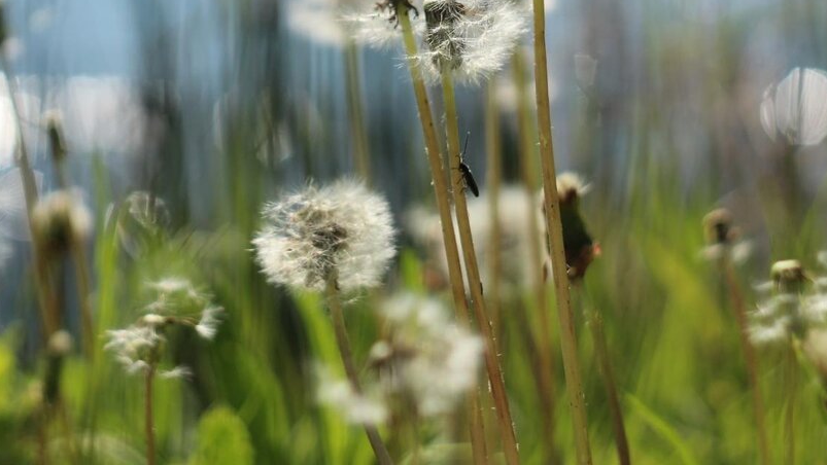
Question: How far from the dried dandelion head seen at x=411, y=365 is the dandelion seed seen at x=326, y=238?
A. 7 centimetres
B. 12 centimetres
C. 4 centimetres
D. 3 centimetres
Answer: C

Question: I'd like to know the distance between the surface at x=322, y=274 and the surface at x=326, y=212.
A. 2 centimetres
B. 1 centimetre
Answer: A

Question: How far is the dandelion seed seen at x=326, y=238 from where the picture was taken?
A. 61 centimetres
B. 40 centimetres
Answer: A

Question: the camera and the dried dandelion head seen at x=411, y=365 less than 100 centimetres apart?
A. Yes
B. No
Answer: A

